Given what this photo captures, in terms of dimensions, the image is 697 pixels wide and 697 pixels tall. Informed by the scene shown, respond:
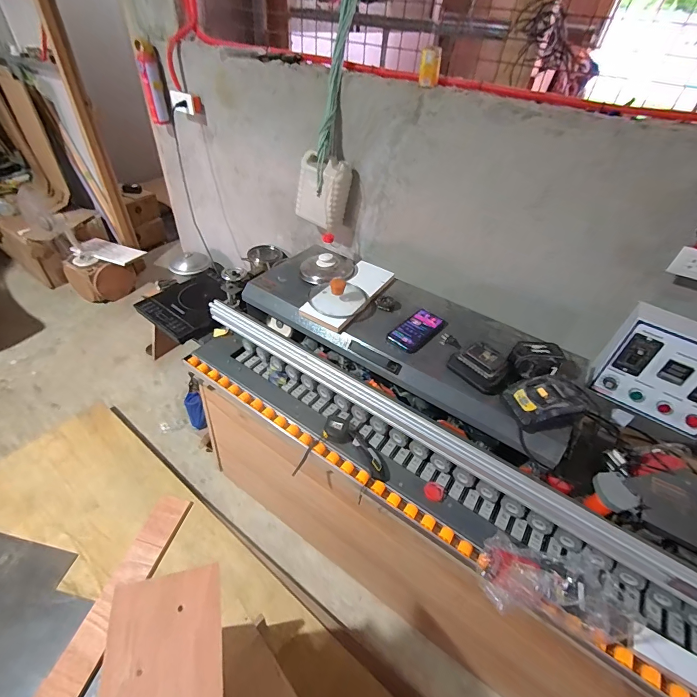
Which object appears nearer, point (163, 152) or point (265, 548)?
point (265, 548)

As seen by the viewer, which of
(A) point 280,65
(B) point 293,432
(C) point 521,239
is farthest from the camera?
(A) point 280,65

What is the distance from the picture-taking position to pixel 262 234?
1669 millimetres

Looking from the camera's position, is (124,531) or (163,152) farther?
(163,152)

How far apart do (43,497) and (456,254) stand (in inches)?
72.79

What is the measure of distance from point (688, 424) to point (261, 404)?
1.051 meters

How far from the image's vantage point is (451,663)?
1179 millimetres

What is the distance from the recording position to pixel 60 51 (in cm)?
179.9

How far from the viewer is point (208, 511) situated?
1.426 meters

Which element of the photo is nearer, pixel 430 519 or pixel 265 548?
pixel 430 519

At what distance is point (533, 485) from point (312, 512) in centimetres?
87.5

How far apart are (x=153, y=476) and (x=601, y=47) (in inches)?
80.16

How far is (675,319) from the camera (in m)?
0.863

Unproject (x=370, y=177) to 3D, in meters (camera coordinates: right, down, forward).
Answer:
(0.075, -0.585, 1.254)

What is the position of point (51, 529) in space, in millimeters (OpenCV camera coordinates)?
(-1137, 692, 1384)

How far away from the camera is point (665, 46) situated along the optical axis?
0.831m

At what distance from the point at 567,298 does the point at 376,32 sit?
0.981 m

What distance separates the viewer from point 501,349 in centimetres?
96.5

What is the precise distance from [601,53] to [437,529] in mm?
1206

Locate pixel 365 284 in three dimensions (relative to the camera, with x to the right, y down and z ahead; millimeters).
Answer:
(50, -191, 1087)

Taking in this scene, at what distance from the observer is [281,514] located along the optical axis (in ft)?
4.873

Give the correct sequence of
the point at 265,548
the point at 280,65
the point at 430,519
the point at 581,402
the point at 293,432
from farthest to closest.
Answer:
1. the point at 265,548
2. the point at 280,65
3. the point at 293,432
4. the point at 430,519
5. the point at 581,402

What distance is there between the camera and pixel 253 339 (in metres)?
1.116
